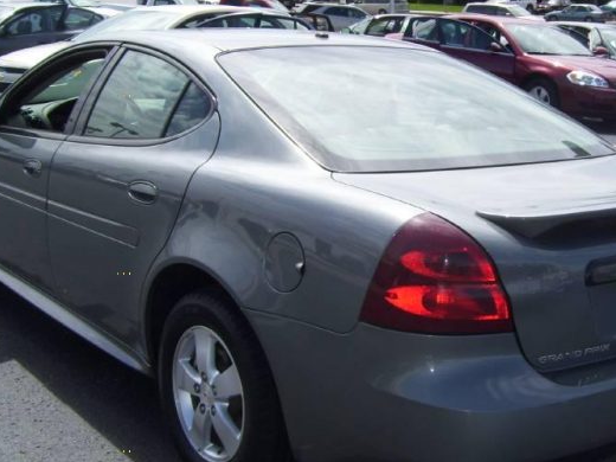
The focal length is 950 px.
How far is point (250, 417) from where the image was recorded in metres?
2.98

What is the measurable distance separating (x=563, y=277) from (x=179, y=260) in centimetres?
129

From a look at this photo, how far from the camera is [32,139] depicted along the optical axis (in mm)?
4395

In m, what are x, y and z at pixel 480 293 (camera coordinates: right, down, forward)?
(0.47, 0.17, 2.58)

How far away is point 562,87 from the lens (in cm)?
1353

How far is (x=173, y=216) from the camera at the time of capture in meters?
3.34

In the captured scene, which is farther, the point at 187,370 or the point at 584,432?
the point at 187,370

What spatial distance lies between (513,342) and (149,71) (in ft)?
6.57

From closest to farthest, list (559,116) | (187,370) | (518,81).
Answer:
(187,370), (559,116), (518,81)

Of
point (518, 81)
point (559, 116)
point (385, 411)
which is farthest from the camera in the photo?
point (518, 81)

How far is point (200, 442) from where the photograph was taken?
3.29 m

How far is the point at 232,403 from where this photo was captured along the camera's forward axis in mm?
3134

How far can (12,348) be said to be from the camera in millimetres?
4640

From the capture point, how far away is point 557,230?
2.68m

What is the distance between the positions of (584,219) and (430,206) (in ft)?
1.46

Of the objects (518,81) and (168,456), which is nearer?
(168,456)

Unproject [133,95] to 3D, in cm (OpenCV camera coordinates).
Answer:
(-72, -56, 393)

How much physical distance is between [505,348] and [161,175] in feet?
4.83

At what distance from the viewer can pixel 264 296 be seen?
2.90 metres

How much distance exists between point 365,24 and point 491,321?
15077 mm

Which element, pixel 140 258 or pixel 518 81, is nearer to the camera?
pixel 140 258

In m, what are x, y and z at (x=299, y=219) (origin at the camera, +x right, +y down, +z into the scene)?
(-0.03, -0.03, 2.86)

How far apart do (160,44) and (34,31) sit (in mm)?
12600
